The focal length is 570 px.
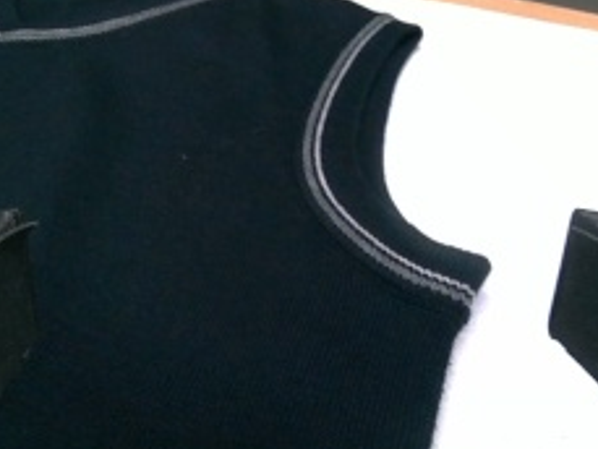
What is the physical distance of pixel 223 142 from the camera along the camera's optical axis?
230 millimetres

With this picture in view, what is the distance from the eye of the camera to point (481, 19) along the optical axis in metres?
0.369

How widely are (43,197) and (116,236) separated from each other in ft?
0.113

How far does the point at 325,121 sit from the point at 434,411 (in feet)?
0.440

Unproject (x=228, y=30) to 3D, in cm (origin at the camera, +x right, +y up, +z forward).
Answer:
(-3.9, 10.7, 30.8)

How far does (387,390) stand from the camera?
16.1 cm

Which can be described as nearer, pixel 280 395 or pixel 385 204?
pixel 280 395

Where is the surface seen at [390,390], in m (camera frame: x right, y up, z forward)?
(0.025, -0.046, 0.161)

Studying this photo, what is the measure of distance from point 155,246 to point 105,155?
0.054m

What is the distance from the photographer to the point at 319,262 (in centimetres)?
18.8

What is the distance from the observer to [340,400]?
15.6 cm

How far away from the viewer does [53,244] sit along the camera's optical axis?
178mm

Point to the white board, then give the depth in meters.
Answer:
(539, 139), 0.268 meters

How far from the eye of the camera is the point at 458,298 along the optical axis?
183 millimetres

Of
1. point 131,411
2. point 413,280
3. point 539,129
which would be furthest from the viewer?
point 539,129

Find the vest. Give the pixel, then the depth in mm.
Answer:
(124,165), 210 mm

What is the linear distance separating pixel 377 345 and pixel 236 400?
4.5cm

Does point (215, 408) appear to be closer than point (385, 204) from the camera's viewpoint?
Yes

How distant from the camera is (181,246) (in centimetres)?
18.3
